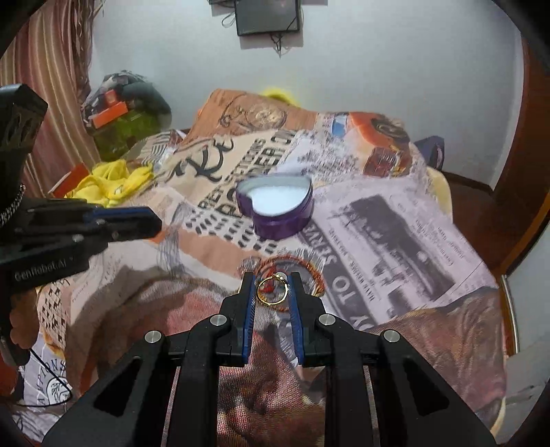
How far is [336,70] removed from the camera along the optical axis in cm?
103.3

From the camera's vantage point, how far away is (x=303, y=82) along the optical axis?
3.773ft

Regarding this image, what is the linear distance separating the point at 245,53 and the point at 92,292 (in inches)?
59.90

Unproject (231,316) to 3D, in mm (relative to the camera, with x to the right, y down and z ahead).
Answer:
(-15, 37, 82)

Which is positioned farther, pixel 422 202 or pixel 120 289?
pixel 422 202

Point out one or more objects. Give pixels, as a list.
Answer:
- gold ring [272, 291]

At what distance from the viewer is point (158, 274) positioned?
7.04 inches

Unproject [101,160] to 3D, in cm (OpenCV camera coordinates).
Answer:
(-144.4, -58.6, 136.2)

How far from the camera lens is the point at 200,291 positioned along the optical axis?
0.601ft

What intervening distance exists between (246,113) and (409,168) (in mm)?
490

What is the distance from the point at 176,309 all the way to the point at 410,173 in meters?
0.451

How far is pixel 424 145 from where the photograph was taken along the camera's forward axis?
1.041 metres

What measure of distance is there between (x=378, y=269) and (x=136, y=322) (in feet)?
0.744

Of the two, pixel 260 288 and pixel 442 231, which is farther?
pixel 442 231

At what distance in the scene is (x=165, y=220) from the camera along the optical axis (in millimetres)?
242

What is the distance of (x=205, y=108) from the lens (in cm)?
65.4

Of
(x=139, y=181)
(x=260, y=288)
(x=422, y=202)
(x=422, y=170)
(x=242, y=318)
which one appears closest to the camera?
(x=242, y=318)

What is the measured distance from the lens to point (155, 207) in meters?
0.251
